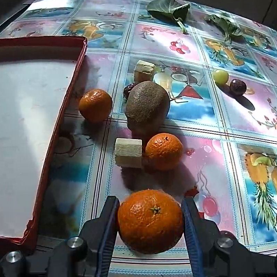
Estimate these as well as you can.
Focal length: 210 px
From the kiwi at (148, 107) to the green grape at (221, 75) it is 16 cm.
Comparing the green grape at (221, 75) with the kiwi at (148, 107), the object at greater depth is the green grape.
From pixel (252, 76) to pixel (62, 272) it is 41 cm.
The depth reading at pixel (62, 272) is 6 cm.
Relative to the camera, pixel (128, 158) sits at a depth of 18 cm.
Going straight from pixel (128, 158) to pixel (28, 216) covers 10 cm.
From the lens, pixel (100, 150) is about 21 cm away.
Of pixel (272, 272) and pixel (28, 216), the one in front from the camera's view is pixel (272, 272).
